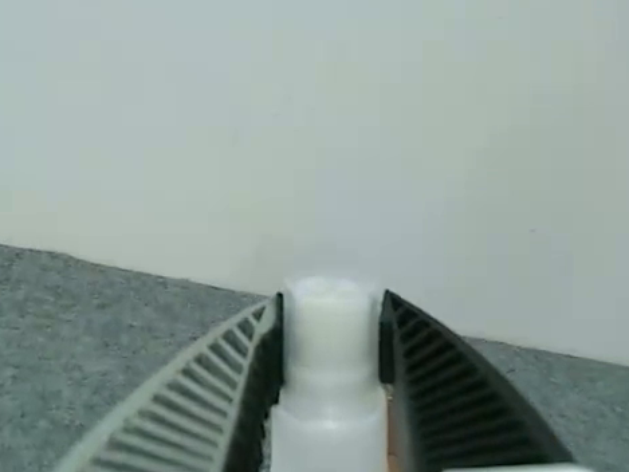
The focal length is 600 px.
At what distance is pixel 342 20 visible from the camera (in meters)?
0.508

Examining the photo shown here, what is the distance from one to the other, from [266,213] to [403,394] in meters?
0.513

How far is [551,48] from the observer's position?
20.19 inches

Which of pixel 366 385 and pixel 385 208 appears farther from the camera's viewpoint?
pixel 385 208

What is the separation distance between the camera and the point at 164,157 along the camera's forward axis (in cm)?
57.6

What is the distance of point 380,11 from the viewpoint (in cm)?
50.2

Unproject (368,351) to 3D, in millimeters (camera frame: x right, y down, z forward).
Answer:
(11, 25, 129)

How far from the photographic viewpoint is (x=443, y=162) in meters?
0.582

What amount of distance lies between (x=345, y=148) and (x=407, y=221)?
105 millimetres

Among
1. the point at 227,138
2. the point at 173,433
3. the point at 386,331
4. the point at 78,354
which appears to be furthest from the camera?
the point at 227,138

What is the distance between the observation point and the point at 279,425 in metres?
0.133

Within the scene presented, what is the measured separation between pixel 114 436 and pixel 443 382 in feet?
0.165

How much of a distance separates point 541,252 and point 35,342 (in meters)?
0.480

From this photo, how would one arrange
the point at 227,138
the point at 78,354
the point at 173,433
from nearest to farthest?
the point at 173,433
the point at 78,354
the point at 227,138

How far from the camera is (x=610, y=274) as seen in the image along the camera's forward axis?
0.640 metres

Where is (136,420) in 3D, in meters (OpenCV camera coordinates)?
(-0.026, 0.027, 0.092)

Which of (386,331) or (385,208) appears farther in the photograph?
(385,208)

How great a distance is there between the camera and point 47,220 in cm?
59.9

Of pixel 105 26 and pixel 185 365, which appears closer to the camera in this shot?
pixel 185 365

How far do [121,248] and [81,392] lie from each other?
0.769 feet

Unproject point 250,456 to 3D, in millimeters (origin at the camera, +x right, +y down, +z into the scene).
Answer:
(-10, 34, 96)

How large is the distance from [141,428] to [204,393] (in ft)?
0.036

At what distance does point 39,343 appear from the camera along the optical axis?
424 mm
